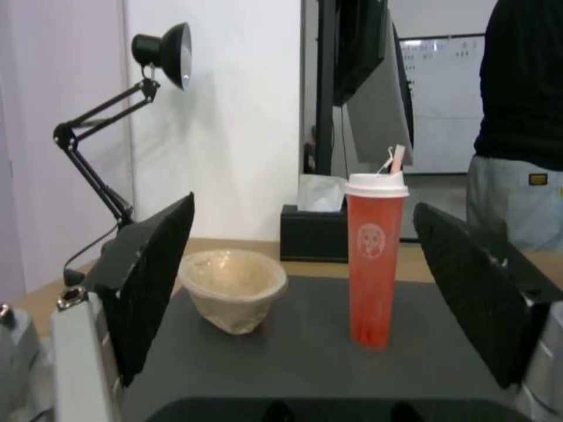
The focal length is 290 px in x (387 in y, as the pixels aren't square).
Operator: Estimate depth: the point at (280, 51). (Unit: metres)
Robot: That's 0.83 meters.
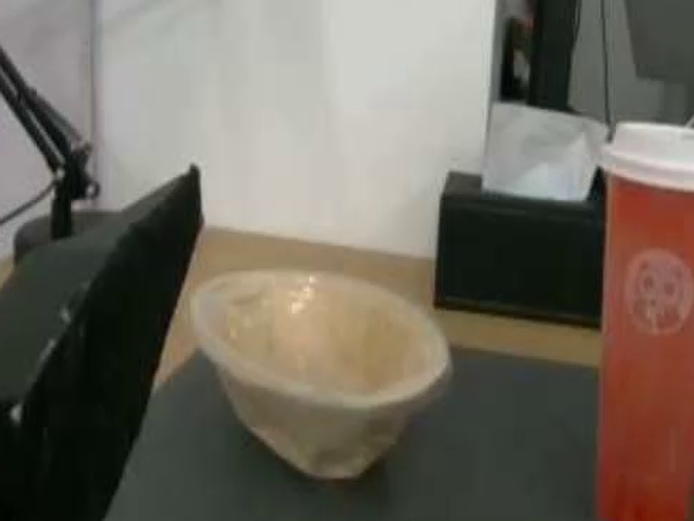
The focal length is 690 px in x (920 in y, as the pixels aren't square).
Operator: Estimate depth: the point at (359, 462). (Unit: metres)
Robot: That's 0.45 meters.
